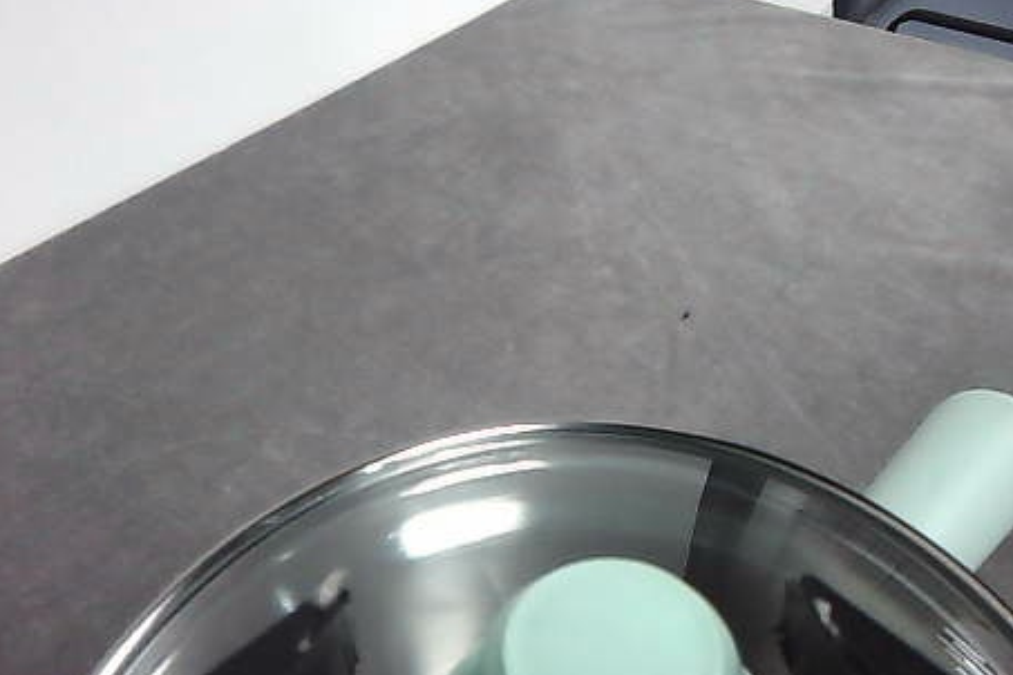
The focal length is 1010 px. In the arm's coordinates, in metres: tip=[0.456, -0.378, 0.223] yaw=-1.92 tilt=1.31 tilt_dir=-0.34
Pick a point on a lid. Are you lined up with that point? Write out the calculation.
Lid: pixel (510, 571)
Where the gripper would land if it went straight down: (577, 614)
Error right in the picture: about -0.015 m
Error up in the picture: about 0.058 m
Picture right, in the arm's axes = (cos(yaw), sin(yaw)) = (cos(-1.92), sin(-1.92)) = (-0.342, -0.940)
Picture up, in the arm's axes = (-sin(yaw), cos(yaw)) = (0.940, -0.342)
Move = error right * picture right + error up * picture up = -0.015 * (-0.342, -0.940) + 0.058 * (0.940, -0.342) = (0.060, -0.006) m
Goal = tip + move = (0.456, -0.378) + (0.060, -0.006) = (0.516, -0.384) m
Distance to move = sqrt(0.060^2 + (-0.006)^2) = 0.060 m
Lined up (within 0.02 m)? 0.060 >= 0.02, so no
